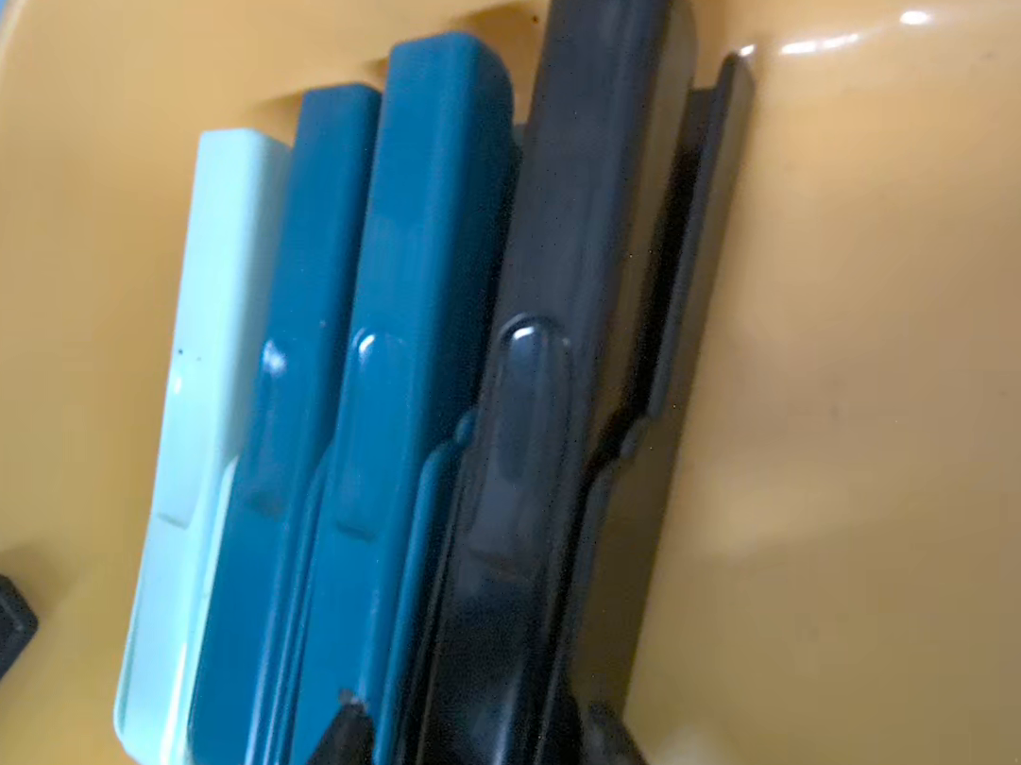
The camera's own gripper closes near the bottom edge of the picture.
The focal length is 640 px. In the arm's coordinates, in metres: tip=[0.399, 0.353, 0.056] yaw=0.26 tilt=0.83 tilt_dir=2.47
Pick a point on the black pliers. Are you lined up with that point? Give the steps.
Black pliers: at (560, 319)
Where the gripper would land, going straight down: (479, 752)
Error right in the image ≈ 0.016 m
Error up in the image ≈ 0.060 m
Image right, in the arm's axes = (cos(yaw), sin(yaw)) = (cos(0.26), sin(0.26)) = (0.966, 0.257)
Image up, in the arm's axes = (-sin(yaw), cos(yaw)) = (-0.257, 0.966)
Move = error right × image right + error up × image up = 0.016 × (0.966, 0.257) + 0.060 × (-0.257, 0.966) = (0.000, 0.062) m
Goal = tip + move = (0.399, 0.353) + (0.000, 0.062) = (0.399, 0.415) m
Distance to move = √(0.000² + 0.062²) = 0.062 m
Lined up (within 0.02 m)? 0.062 ≥ 0.02, so no
